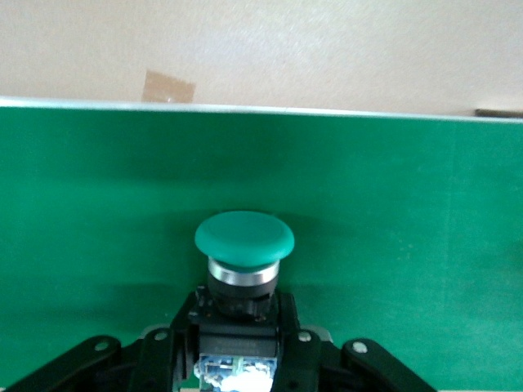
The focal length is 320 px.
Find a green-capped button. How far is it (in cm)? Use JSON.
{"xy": [239, 238], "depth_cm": 12.3}
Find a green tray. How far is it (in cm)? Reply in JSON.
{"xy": [402, 207], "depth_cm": 13.9}
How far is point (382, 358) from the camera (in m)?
0.10
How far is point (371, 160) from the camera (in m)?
0.13
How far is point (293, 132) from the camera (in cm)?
12.7
